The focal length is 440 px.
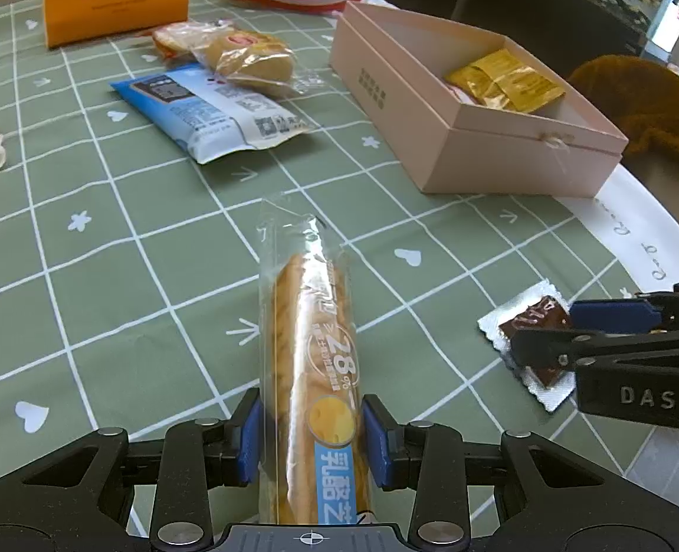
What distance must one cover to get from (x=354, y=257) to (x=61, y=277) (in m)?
0.151

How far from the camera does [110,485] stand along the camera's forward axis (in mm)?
69

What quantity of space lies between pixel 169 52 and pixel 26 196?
0.194m

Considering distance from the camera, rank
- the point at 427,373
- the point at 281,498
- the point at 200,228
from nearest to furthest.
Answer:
the point at 281,498
the point at 427,373
the point at 200,228

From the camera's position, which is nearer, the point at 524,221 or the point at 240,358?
the point at 240,358

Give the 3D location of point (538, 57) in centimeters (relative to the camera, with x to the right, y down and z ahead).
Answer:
(98.9, -107.3, 182.3)

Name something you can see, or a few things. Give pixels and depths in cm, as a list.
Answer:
- long bread stick [309, 346]: 13.9 cm

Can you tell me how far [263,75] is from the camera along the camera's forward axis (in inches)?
11.54

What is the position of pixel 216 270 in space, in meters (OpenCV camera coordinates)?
(-0.059, -0.003, 0.207)

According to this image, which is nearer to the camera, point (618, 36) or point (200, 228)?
point (200, 228)

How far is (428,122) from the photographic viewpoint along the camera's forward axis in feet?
0.867

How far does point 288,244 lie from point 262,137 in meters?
0.133

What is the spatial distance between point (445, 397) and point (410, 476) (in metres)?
0.098

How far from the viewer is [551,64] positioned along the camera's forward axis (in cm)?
177.8

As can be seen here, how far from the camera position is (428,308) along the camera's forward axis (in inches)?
8.72

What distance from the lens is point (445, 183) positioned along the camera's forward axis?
0.284 m

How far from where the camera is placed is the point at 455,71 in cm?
43.0

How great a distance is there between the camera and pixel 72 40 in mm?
341
